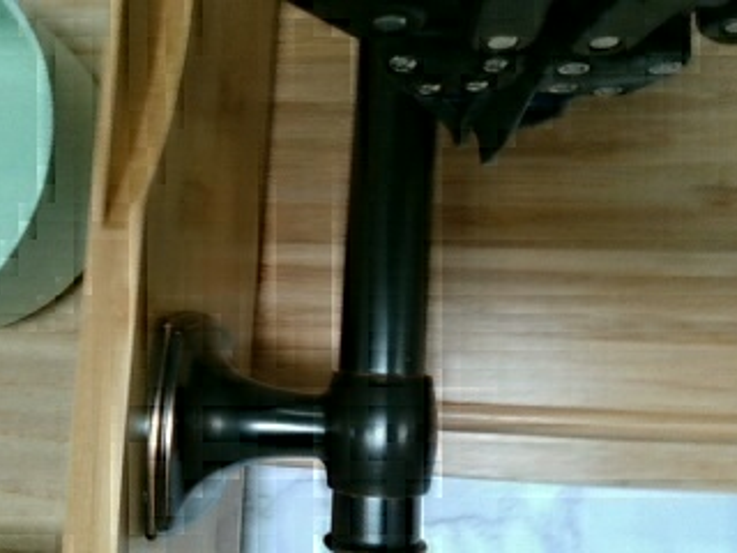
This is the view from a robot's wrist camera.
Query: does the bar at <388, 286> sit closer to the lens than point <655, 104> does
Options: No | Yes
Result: Yes
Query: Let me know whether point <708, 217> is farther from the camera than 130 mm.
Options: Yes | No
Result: Yes
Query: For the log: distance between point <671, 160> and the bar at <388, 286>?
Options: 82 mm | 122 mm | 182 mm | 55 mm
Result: 122 mm
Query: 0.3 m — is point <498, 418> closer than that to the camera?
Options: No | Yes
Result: Yes
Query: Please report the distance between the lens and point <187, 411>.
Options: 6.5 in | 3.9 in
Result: 6.5 in
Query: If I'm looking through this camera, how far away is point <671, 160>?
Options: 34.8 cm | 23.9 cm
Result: 23.9 cm
